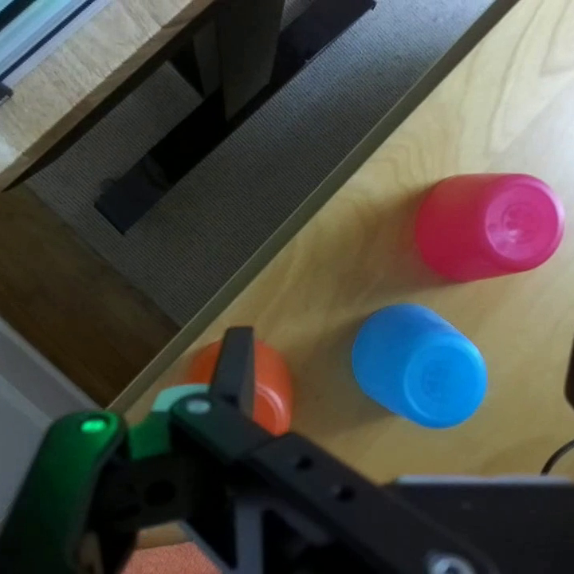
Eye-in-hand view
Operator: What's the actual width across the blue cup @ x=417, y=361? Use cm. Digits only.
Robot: 6.3
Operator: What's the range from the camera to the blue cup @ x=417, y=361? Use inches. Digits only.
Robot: 13.1
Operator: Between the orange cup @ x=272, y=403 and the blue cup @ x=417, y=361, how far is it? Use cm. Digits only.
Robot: 8.6
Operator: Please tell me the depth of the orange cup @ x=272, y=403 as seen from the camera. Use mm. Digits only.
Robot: 337
